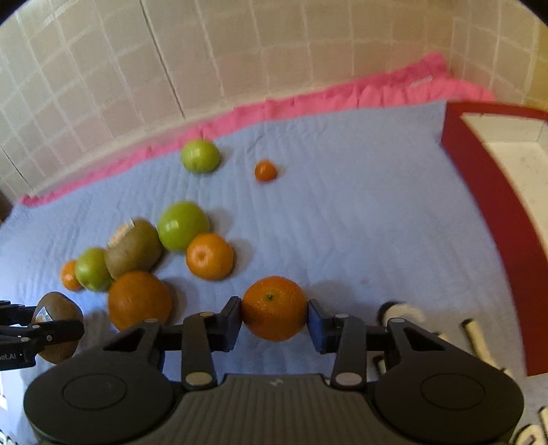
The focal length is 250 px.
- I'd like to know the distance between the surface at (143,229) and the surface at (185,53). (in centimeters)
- roughly 28.2 centimeters
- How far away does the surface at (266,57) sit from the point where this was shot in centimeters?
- roughly 32.0 centimeters
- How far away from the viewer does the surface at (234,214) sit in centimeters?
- roughly 25.7 centimeters
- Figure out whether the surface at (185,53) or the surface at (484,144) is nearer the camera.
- the surface at (484,144)
